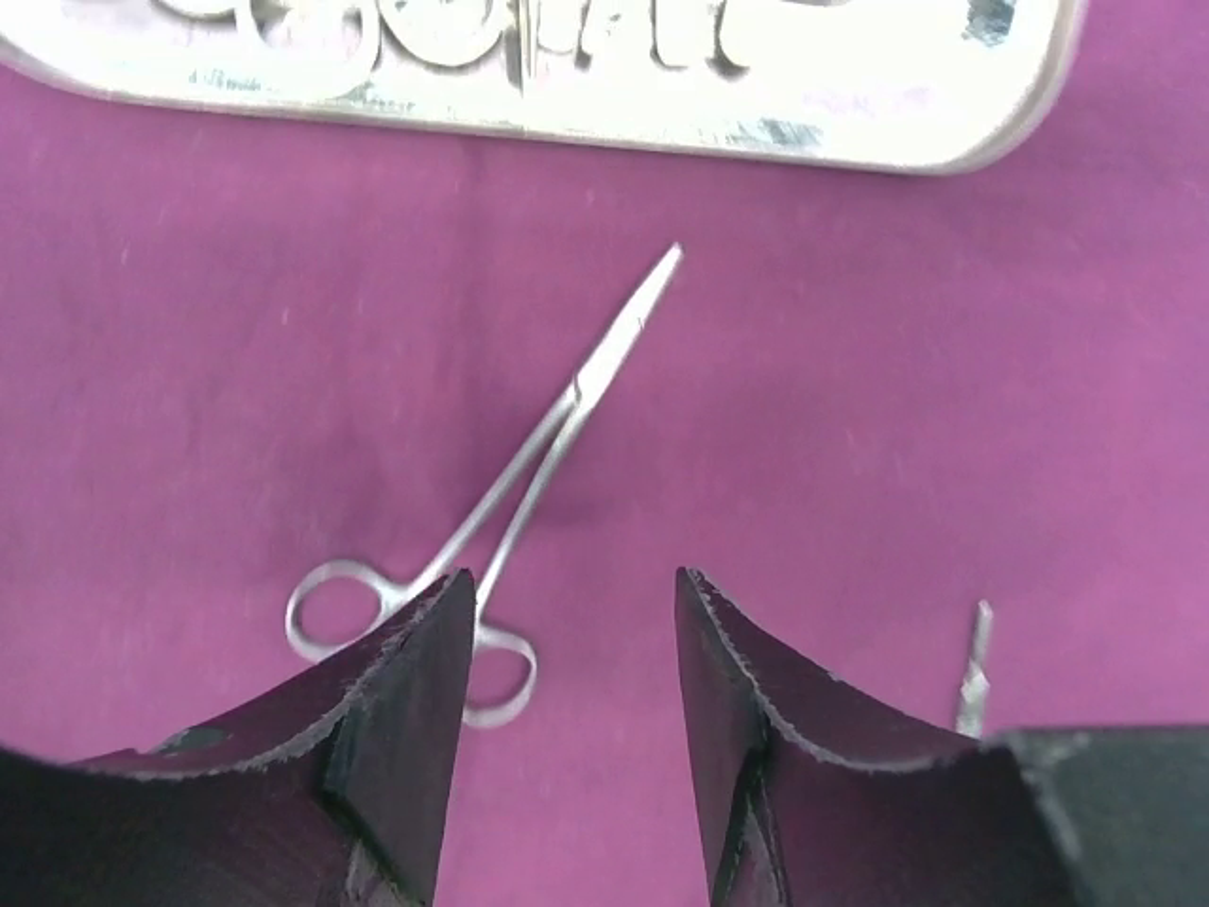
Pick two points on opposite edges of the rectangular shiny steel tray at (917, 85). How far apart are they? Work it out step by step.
Actual span ~ 23.3 cm
Edge pixels: (59, 85), (1060, 85)
Span in the image = 1060 - 59 = 1001 px
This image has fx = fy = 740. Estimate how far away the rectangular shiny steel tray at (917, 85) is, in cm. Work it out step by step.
Depth = focal length * actual span / span in the image = 740 * 23.3 / 1001 = 17.2 cm
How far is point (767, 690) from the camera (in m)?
0.086
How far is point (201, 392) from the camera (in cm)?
17.0
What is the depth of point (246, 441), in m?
0.176
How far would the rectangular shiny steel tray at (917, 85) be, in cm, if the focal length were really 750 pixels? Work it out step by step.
Depth = focal length * actual span / span in the image = 750 * 23.3 / 1001 = 17.5 cm
